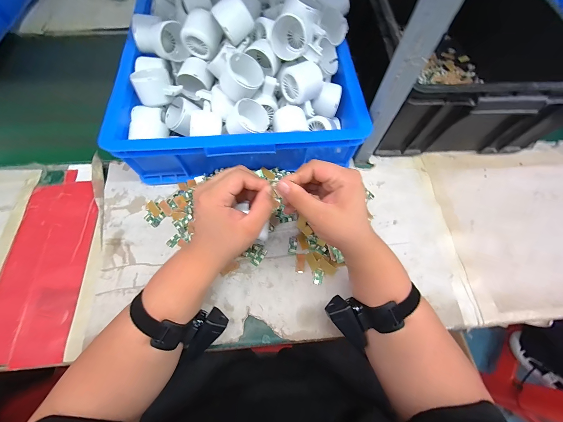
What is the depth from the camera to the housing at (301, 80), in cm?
39.6
